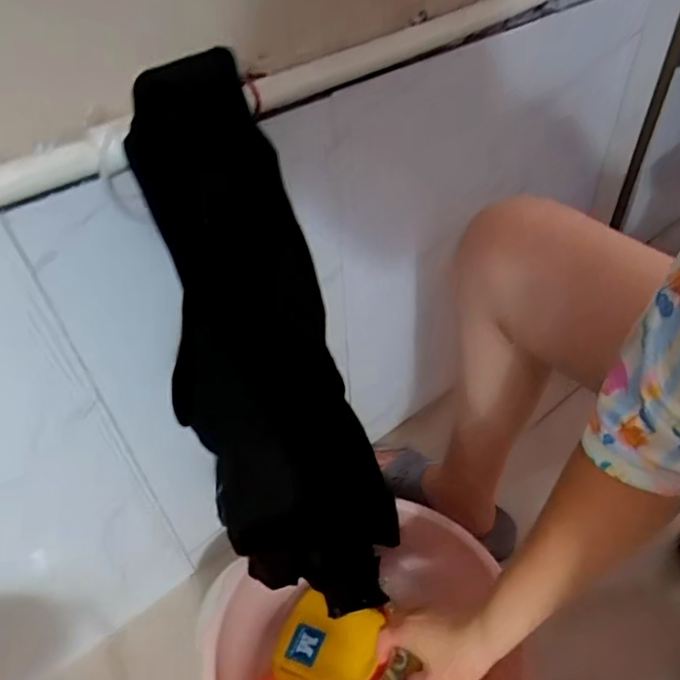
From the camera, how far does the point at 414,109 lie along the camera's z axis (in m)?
0.636

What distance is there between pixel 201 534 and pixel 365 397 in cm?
32.5

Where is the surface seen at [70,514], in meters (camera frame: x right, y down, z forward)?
(-0.300, 0.194, 0.618)

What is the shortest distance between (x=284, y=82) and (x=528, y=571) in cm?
47.2

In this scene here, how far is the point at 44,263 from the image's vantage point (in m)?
0.431

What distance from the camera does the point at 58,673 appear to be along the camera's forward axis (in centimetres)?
74.0

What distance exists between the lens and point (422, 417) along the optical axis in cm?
102.8

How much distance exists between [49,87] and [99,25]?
0.321ft

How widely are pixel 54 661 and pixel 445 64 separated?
2.914ft

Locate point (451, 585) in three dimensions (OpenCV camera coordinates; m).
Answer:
(0.158, 0.348, 0.788)

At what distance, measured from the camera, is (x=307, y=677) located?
677mm

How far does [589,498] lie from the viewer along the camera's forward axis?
0.453 metres

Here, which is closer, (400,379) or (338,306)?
(338,306)

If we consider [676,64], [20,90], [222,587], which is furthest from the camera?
[676,64]

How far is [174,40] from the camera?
0.315 metres

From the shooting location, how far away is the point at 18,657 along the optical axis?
679mm

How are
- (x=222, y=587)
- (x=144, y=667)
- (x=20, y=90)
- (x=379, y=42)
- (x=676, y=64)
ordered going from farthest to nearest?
(x=676, y=64) → (x=144, y=667) → (x=222, y=587) → (x=379, y=42) → (x=20, y=90)

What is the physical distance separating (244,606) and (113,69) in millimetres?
679

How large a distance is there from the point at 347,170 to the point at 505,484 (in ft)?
1.750

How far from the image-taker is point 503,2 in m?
0.623

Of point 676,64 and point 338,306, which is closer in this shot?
point 338,306

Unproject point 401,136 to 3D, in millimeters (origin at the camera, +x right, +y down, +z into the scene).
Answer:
(73, -240, 652)

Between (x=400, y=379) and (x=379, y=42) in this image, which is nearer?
(x=379, y=42)
